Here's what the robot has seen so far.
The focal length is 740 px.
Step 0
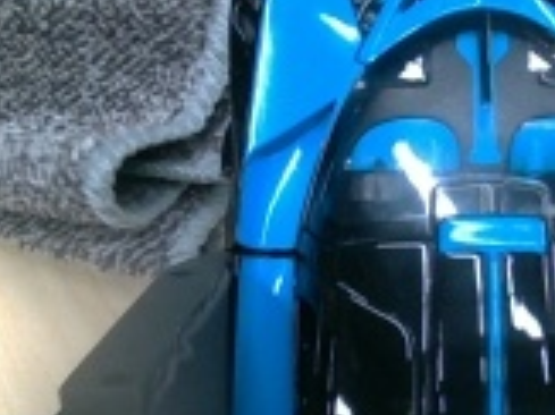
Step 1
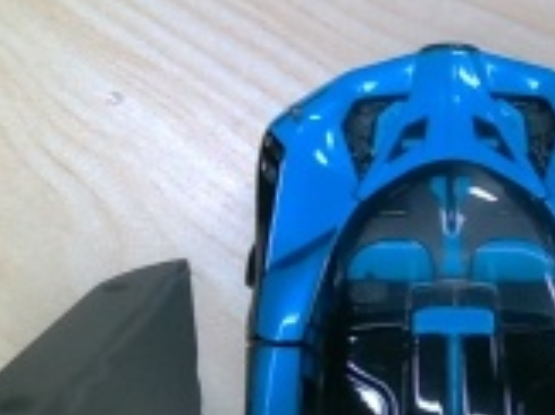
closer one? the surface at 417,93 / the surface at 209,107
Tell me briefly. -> It's the surface at 417,93.
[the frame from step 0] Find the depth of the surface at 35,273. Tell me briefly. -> Approximately 18.6 cm.
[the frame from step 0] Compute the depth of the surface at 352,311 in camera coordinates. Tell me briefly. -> Roughly 7.7 cm.
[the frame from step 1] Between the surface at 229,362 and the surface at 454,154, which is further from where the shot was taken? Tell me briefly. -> The surface at 229,362 sits farther back.
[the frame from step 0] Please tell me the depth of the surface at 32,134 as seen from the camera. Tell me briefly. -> I'd say 17.8 cm.
